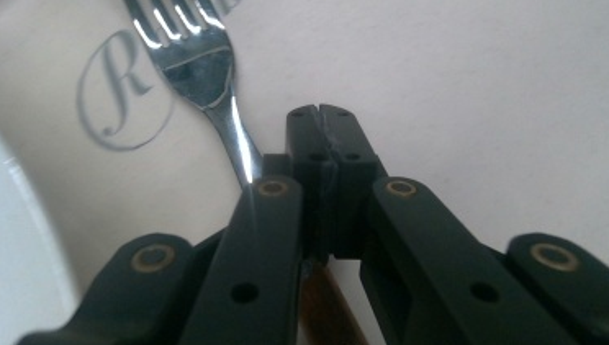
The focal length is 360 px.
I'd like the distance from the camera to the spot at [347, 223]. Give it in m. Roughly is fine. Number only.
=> 0.09
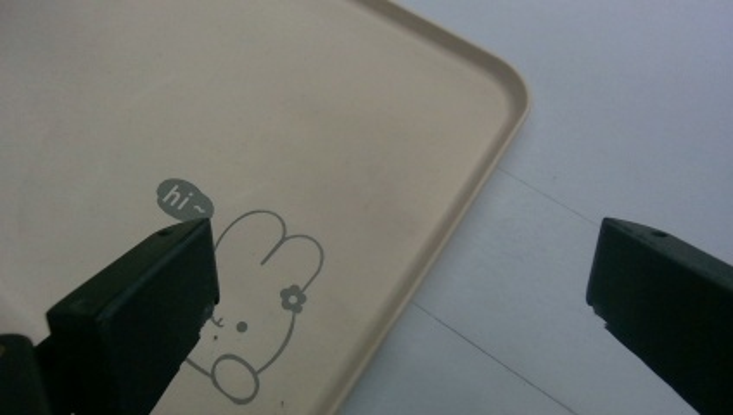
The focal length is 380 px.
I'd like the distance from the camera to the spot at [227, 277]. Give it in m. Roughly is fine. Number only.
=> 0.17
